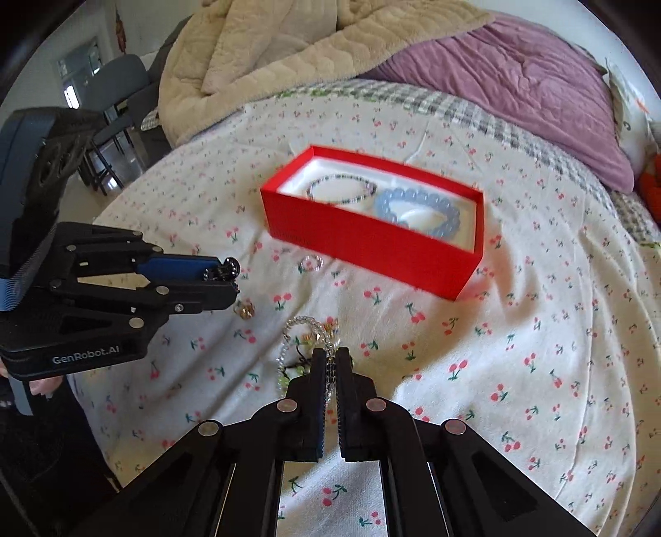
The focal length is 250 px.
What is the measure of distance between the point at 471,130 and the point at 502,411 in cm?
38.0

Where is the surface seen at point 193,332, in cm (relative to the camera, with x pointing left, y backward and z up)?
(11.3, -18.4, -3.4)

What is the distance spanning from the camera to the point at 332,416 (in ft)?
0.473

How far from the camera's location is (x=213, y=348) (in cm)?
17.8

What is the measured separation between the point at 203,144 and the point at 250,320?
43.1 centimetres

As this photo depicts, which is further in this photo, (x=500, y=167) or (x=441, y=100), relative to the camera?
(x=441, y=100)

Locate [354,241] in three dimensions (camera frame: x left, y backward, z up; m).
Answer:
(-0.018, -0.192, 0.038)

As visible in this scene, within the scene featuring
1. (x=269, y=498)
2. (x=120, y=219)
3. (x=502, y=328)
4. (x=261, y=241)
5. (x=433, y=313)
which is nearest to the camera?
(x=269, y=498)

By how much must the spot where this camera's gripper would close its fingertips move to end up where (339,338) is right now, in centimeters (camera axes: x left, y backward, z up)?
(-0.5, -5.4, 0.2)

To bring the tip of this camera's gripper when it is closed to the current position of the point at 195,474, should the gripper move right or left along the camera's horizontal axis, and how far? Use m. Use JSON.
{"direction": "left", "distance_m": 0.037}

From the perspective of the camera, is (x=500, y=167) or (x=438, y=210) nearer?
(x=438, y=210)

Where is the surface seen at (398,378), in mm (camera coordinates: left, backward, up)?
(-43, -154, -56)

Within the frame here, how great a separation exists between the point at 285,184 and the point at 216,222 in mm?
92

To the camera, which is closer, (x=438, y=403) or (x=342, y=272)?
(x=438, y=403)

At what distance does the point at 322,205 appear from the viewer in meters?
0.177

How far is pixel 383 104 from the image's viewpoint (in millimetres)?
340

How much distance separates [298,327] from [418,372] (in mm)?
91

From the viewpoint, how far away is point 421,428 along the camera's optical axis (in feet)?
0.229

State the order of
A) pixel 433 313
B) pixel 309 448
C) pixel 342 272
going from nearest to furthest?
1. pixel 309 448
2. pixel 433 313
3. pixel 342 272

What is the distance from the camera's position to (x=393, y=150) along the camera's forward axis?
31.4 centimetres

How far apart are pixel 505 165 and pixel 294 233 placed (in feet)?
1.068

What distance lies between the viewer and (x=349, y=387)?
90 millimetres

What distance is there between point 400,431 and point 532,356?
169mm

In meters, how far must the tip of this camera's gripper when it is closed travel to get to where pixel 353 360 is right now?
0.050

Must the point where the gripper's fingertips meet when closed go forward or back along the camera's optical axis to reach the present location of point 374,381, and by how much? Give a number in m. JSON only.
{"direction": "forward", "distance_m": 0.033}

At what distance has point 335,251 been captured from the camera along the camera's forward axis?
0.694 ft

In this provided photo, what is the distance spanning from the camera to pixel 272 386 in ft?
0.535
